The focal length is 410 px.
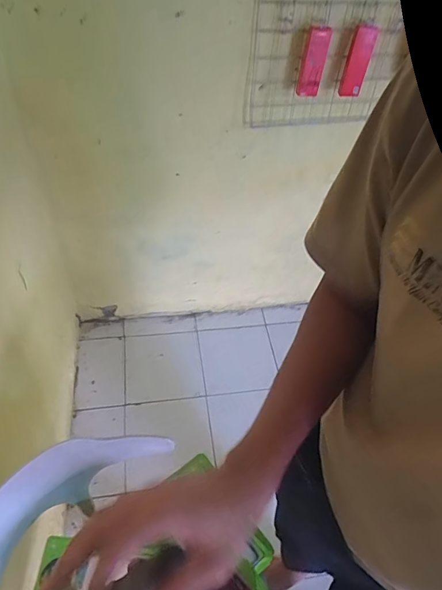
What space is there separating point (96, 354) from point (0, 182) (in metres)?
0.720

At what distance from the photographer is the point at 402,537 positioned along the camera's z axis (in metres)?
0.334

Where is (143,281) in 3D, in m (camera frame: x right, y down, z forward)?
(-0.293, -0.051, 1.537)

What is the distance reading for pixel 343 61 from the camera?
106.2 cm

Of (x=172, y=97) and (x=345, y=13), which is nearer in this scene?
(x=345, y=13)

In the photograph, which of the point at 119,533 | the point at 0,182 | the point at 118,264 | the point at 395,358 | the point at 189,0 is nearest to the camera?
the point at 119,533

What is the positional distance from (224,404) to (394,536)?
116.3cm

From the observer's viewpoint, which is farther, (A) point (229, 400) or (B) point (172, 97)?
(A) point (229, 400)

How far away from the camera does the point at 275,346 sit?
165.2cm

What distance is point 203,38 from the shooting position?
1039mm

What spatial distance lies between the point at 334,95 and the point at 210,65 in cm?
34.3

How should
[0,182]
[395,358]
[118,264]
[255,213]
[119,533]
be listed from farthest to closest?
[118,264]
[255,213]
[0,182]
[395,358]
[119,533]

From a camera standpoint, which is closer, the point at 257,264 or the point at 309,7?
the point at 309,7

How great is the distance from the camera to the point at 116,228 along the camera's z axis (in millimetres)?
1362

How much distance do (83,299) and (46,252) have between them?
26.9 centimetres

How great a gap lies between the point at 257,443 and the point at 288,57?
1.003m

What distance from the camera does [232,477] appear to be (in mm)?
333

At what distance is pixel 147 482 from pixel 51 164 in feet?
3.310

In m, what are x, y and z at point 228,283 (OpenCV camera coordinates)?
(0.031, -0.048, 1.652)

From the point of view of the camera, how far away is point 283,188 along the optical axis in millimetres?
1278

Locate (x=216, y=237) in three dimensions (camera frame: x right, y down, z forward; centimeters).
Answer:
(-1.7, -20.2, 144.7)

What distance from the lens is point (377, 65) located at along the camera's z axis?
105.5 centimetres

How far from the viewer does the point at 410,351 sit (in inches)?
12.09
